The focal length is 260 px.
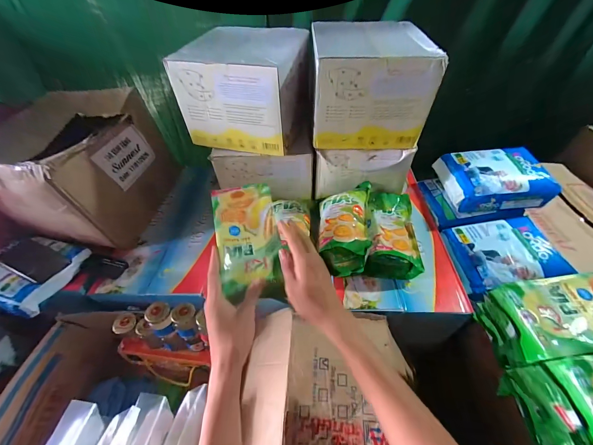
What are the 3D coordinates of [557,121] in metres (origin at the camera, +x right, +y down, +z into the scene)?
(1.034, -0.402, 1.035)

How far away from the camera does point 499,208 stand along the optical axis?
2.120 ft

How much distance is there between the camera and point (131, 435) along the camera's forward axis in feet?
1.401

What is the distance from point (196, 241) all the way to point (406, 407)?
594mm

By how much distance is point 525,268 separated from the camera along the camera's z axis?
569mm

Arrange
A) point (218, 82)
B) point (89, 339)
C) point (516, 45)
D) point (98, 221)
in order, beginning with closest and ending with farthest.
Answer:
point (218, 82) → point (98, 221) → point (89, 339) → point (516, 45)

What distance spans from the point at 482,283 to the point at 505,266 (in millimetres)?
65

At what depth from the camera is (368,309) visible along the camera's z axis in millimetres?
543

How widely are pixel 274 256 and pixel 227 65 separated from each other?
37.4 cm

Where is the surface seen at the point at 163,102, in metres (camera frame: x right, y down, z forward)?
(-0.436, -0.395, 0.858)

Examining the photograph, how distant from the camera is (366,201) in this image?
64.2 centimetres

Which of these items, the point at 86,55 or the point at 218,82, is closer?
the point at 218,82

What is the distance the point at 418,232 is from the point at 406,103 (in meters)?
0.312

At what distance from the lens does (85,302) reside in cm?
69.6

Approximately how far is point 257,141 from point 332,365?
49.0 cm

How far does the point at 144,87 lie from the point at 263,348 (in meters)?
0.845

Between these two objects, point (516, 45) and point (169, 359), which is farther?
point (516, 45)

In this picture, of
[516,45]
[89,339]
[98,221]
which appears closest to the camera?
[98,221]

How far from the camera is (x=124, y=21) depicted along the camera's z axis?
27.02 inches

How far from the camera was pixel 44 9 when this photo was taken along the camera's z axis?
27.34 inches

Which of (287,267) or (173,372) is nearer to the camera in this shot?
(287,267)

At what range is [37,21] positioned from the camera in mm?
702

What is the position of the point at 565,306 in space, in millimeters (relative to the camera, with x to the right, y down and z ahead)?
(403, 126, 391)
